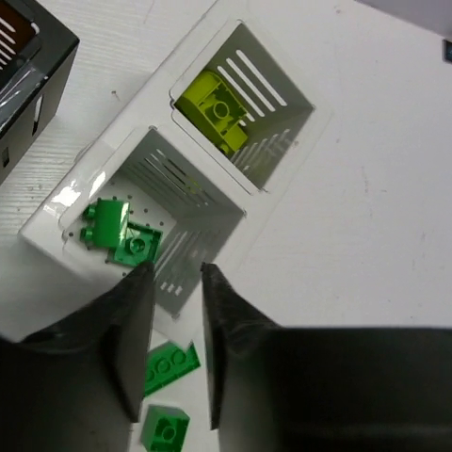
[INFO] distance from fingertips to the small green brick at (169, 363) (centimetres): 20.5
